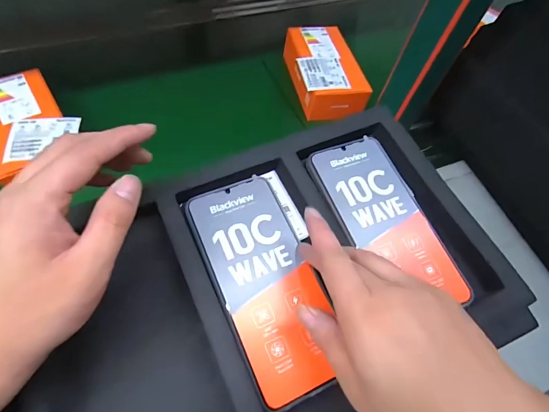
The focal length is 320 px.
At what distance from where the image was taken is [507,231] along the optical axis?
1.710ft

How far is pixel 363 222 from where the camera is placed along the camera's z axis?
0.294m

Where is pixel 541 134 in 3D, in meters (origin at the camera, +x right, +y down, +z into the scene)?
(0.346, -0.092, 0.449)

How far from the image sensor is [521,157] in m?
0.477

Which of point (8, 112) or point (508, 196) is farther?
point (508, 196)

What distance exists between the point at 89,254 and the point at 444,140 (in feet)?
1.916

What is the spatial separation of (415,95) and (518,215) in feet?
0.808

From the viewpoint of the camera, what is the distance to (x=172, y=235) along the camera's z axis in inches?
9.87

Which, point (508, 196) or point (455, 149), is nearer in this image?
point (508, 196)

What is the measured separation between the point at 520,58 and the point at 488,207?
0.213 meters

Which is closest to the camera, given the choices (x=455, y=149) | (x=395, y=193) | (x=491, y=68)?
(x=395, y=193)

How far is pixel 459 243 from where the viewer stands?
0.993ft

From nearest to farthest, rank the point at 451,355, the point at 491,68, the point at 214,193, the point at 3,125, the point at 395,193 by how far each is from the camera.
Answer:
the point at 451,355, the point at 214,193, the point at 395,193, the point at 3,125, the point at 491,68

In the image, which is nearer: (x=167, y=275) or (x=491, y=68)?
(x=167, y=275)

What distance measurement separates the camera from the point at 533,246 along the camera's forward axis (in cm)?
49.4

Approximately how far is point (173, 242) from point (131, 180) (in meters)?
0.082

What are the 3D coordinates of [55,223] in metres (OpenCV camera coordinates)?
(-0.106, 0.009, 0.150)

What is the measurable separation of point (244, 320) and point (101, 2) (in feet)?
2.561

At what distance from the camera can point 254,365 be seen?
0.228m

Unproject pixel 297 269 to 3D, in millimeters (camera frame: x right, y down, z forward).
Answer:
(18, 51, 264)

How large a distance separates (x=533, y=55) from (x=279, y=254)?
432mm

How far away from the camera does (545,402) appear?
0.167 metres

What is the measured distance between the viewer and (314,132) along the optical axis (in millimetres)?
322
